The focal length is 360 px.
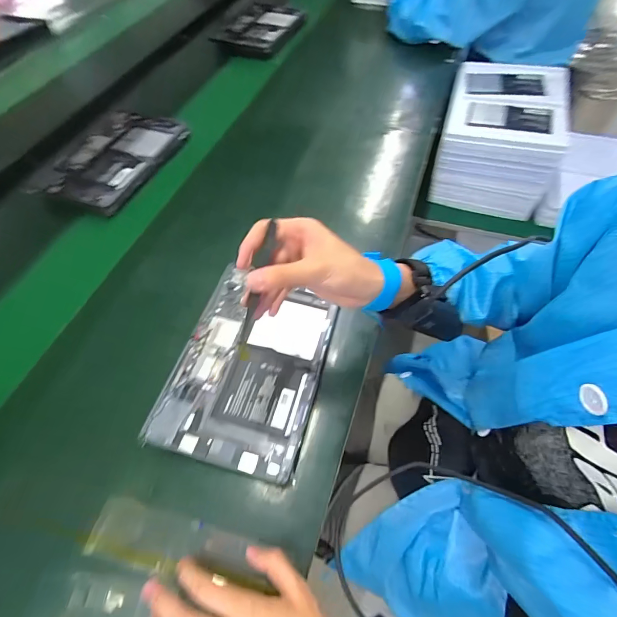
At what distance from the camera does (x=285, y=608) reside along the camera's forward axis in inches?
11.48

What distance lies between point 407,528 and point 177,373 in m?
0.358

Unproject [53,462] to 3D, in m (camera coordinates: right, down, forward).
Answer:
(-0.272, 0.164, 0.385)

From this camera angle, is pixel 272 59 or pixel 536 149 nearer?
pixel 536 149

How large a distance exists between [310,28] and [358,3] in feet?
0.788

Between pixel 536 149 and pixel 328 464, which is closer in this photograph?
pixel 328 464

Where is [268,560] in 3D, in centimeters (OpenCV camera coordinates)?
(-3.5, 22.2, 31.9)

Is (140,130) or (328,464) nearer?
(328,464)

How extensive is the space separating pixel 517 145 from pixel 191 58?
2.836ft

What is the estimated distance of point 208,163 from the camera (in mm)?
653

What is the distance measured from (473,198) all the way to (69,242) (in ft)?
2.833

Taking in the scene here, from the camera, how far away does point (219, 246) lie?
1.901ft

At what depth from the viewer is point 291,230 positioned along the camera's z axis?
1.078 feet

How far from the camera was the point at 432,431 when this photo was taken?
51.1 cm

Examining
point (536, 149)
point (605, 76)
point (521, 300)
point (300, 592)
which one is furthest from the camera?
point (605, 76)

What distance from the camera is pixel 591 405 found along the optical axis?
0.778 ft

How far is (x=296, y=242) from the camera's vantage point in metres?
0.333

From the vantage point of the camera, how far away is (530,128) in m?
0.798

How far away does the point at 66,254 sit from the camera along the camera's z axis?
0.554 m

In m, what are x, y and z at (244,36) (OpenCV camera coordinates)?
(-0.159, -0.678, 0.903)

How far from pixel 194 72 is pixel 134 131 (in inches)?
19.16

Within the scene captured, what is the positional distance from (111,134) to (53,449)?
0.592 meters

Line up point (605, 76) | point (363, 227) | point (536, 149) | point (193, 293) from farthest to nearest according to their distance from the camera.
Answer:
point (605, 76) > point (536, 149) > point (363, 227) > point (193, 293)
